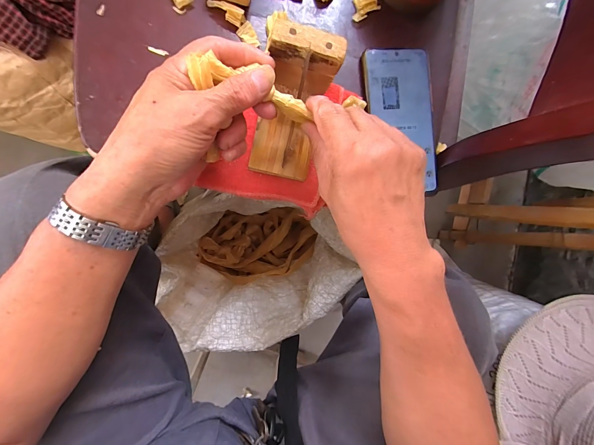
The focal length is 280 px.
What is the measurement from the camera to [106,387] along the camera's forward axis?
0.903ft

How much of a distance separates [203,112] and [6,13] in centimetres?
45.8

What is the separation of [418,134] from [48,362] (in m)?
0.389

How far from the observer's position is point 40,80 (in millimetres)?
440

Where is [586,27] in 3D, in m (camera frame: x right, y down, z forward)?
(0.215, -0.145, 0.208)

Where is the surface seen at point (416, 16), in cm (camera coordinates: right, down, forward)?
(13.7, -23.7, 32.0)

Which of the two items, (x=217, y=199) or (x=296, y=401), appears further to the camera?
(x=217, y=199)

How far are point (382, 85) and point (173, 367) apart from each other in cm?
43.4

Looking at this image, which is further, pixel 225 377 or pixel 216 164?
pixel 225 377

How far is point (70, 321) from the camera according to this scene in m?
0.196

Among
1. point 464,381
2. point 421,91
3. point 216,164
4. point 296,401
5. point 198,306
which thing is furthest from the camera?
point 198,306

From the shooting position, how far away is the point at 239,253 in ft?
1.920

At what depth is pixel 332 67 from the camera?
0.765 feet

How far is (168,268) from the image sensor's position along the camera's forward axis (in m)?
0.433

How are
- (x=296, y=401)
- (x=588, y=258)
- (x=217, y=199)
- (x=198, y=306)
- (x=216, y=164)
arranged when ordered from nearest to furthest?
(x=216, y=164) → (x=296, y=401) → (x=217, y=199) → (x=198, y=306) → (x=588, y=258)

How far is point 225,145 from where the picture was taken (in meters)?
0.220

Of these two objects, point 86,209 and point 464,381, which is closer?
point 86,209

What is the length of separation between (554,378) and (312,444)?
35.5 cm

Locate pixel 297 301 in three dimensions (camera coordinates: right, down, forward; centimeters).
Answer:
(0.1, 15.0, 52.3)

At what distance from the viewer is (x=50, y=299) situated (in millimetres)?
184

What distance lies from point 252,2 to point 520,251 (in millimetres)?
899

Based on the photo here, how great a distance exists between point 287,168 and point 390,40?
19.9 cm

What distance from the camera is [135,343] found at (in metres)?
0.303
